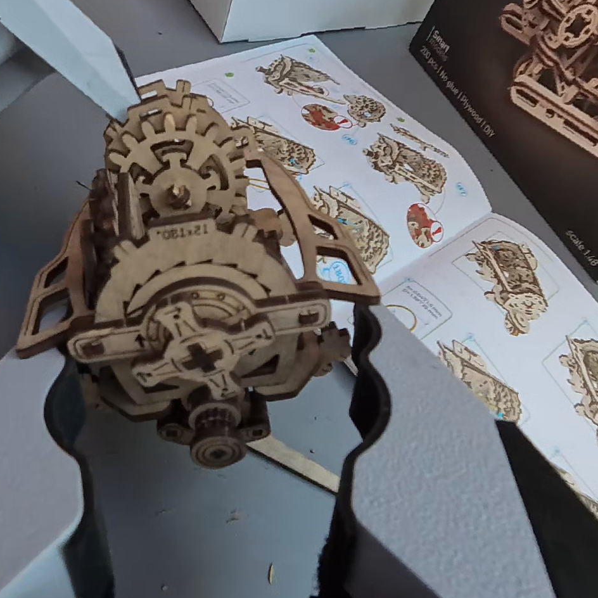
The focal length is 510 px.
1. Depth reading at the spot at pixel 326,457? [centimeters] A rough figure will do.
Depth: 19 centimetres.
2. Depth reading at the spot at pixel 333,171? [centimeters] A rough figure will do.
Depth: 25 centimetres.
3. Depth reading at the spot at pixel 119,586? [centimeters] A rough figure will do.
Depth: 14 centimetres.
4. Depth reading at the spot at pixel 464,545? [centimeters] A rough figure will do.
Depth: 7 centimetres.
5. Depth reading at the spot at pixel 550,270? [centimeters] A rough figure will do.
Depth: 28 centimetres.
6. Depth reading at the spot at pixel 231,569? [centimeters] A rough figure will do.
Depth: 15 centimetres.
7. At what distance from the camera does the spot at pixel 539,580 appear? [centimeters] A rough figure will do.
I'd estimate 7 centimetres.
